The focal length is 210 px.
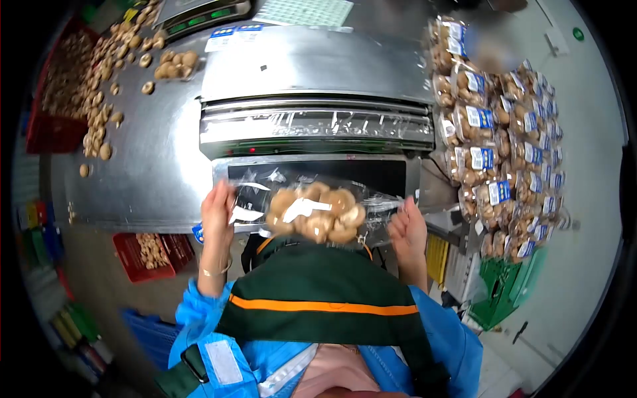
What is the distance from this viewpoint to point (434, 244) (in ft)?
4.814

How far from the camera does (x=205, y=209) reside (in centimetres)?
30.3

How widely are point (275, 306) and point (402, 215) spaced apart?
0.263 meters

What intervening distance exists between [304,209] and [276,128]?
15.4cm

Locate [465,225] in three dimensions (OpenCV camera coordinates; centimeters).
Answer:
(53.6, 12.4, 64.2)

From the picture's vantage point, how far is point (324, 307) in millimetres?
190

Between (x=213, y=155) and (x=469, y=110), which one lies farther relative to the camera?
(x=469, y=110)

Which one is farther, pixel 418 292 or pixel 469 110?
pixel 469 110

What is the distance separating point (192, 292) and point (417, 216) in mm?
437

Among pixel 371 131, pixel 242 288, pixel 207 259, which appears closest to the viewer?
pixel 242 288

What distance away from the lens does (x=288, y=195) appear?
12.99 inches

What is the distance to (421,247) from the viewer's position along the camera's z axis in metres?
0.326

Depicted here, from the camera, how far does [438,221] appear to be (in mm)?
1048

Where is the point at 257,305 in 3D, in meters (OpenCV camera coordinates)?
(-0.075, 0.123, 0.191)

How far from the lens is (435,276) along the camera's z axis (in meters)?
1.406

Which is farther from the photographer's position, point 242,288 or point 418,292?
point 418,292

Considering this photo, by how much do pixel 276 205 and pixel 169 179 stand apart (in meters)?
0.417

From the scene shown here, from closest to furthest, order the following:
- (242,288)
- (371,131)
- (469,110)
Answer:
(242,288) → (371,131) → (469,110)

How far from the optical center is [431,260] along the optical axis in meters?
1.489

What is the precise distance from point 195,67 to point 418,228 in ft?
2.349

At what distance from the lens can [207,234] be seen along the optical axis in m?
0.292

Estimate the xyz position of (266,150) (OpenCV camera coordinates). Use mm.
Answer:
(-115, -84, 384)

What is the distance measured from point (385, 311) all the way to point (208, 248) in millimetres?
283
